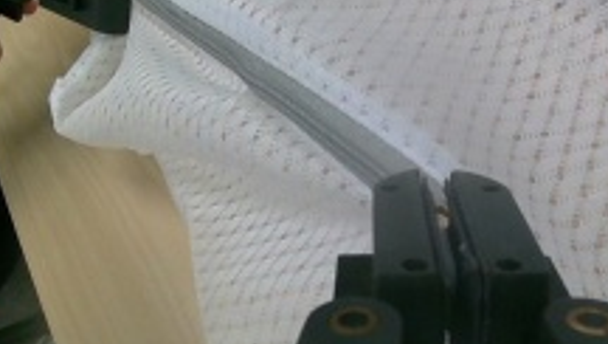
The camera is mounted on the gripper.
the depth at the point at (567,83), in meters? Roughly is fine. 0.16 m
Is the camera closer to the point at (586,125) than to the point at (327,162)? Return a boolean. true
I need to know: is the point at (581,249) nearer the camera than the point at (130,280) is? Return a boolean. true
